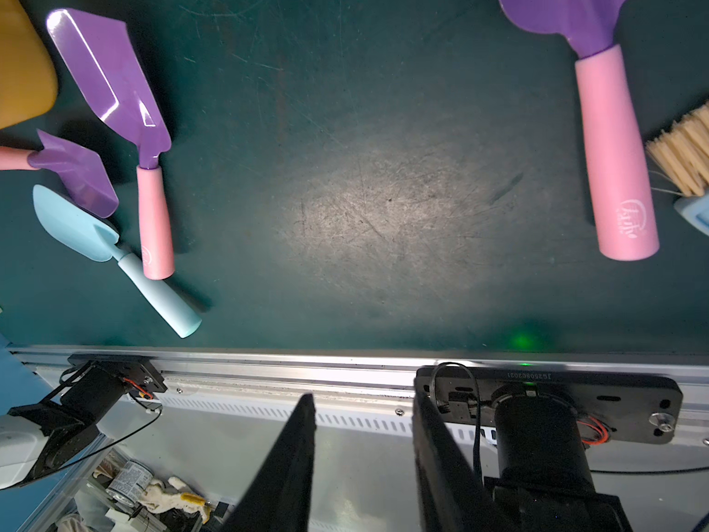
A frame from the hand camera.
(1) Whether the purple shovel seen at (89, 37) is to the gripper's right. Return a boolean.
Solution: false
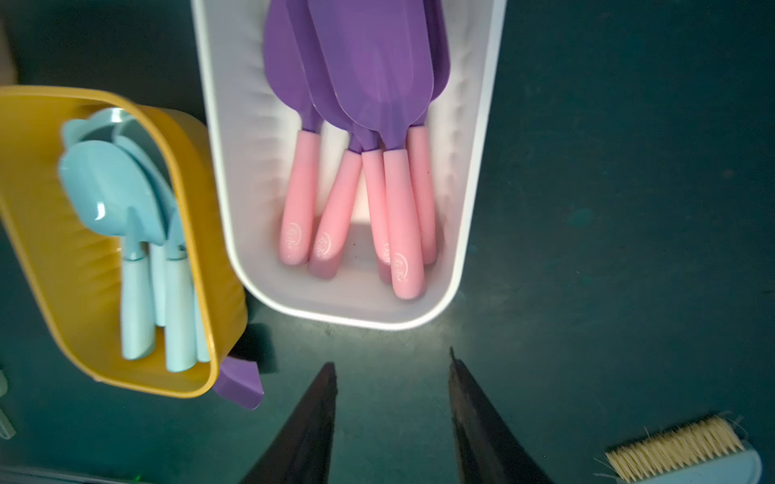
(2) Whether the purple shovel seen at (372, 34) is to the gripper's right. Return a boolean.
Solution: false
